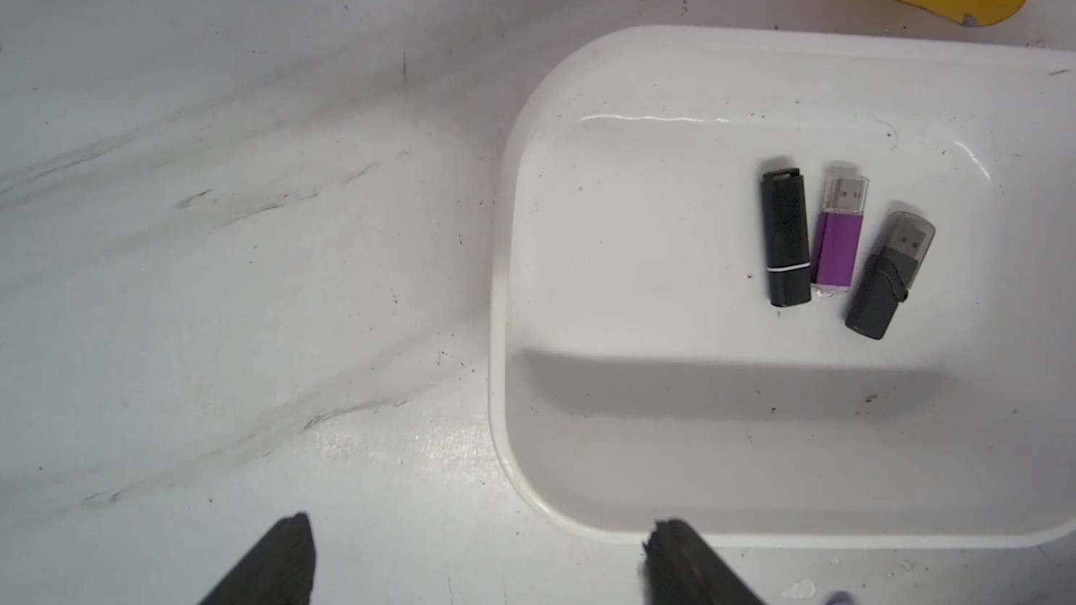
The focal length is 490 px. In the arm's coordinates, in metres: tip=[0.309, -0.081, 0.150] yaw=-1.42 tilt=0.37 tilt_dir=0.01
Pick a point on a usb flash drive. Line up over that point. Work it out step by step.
Usb flash drive: at (843, 202)
Spot straight below the gripper: (474, 353)
Gap right in the picture ≈ 0.165 m
Gap up in the picture ≈ 0.065 m
Picture right, in the arm's axes = (cos(yaw), sin(yaw)) = (cos(-1.42), sin(-1.42)) = (0.150, -0.989)
Picture up, in the arm's axes = (-sin(yaw), cos(yaw)) = (0.989, 0.150)
Move = gap right × picture right + gap up × picture up = 0.165 × (0.150, -0.989) + 0.065 × (0.989, 0.150) = (0.089, -0.153) m
Target = tip + move = (0.309, -0.081) + (0.089, -0.153) = (0.398, -0.234) m
Length of the move = √(0.089² + (-0.153)²) = 0.177 m
Lined up already (within 0.02 m)? 0.177 ≥ 0.02, so no
